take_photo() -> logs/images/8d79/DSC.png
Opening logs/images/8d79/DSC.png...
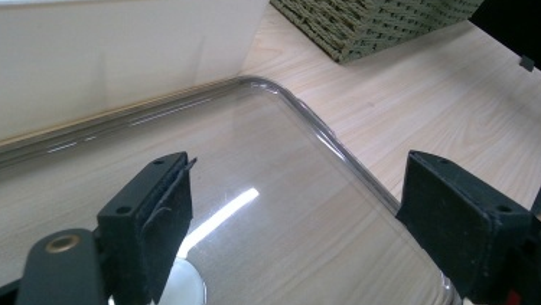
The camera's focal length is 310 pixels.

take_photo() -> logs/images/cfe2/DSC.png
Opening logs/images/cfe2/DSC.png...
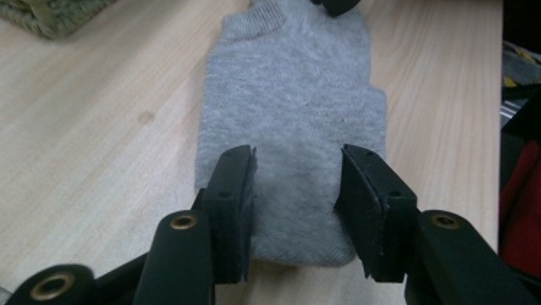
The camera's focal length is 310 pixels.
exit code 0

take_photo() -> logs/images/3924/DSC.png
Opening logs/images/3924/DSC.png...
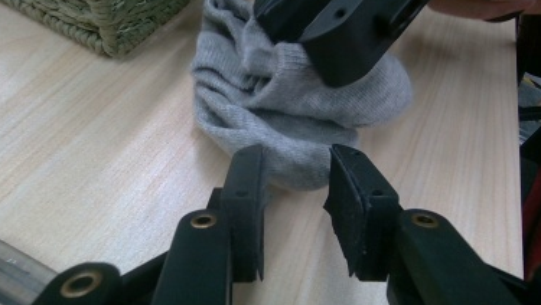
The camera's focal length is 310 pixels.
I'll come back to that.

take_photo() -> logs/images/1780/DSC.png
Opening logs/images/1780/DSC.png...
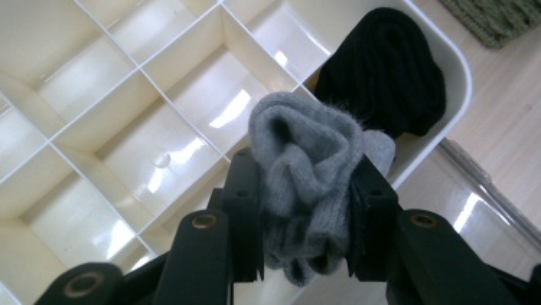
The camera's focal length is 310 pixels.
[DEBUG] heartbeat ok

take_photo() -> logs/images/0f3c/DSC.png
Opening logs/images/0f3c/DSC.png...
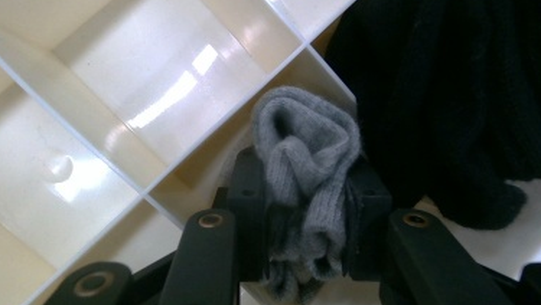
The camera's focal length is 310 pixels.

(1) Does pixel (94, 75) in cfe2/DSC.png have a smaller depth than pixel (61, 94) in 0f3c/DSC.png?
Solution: No.
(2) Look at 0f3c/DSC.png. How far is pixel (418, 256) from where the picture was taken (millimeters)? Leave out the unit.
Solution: 59
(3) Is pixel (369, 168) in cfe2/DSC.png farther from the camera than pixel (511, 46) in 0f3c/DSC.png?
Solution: Yes.
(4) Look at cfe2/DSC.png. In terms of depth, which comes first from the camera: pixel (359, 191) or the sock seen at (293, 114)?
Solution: pixel (359, 191)
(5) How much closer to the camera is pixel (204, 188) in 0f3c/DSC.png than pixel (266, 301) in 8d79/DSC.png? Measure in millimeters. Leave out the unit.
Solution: 23
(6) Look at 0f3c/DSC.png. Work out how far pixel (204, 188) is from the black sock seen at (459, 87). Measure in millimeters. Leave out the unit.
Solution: 94
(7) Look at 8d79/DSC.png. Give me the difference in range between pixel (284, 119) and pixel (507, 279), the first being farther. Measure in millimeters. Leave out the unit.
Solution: 161
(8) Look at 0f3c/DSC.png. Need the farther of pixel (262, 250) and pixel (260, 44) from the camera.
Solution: pixel (260, 44)
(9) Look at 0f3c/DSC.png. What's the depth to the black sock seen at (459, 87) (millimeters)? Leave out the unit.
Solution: 68
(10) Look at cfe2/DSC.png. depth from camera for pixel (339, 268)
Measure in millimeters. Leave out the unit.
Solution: 106
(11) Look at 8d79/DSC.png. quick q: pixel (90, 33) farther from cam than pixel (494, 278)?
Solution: Yes.
